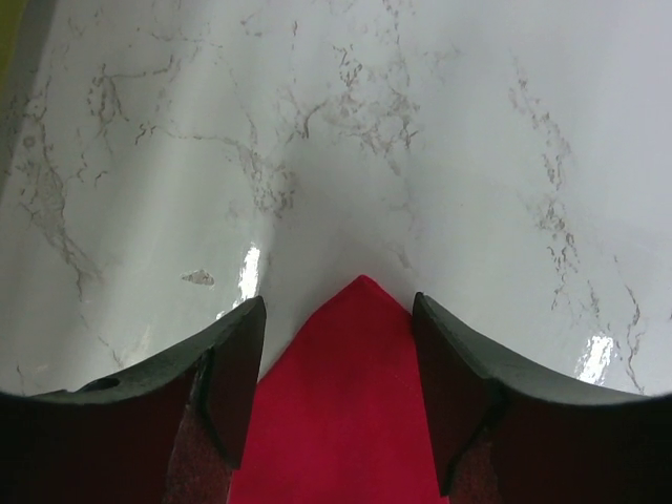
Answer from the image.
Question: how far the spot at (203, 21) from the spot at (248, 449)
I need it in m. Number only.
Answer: 0.158

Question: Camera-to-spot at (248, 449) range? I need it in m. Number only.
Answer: 0.160

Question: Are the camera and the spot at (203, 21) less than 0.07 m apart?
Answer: no

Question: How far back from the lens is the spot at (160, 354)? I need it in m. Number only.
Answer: 0.092

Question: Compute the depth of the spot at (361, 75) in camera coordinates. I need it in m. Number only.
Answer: 0.142

